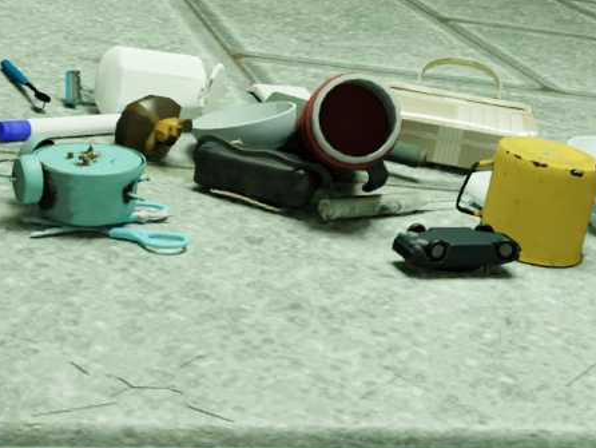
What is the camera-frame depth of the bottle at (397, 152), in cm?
126.6
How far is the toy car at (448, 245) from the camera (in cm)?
103.3
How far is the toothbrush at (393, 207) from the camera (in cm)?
114.8
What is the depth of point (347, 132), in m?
1.095
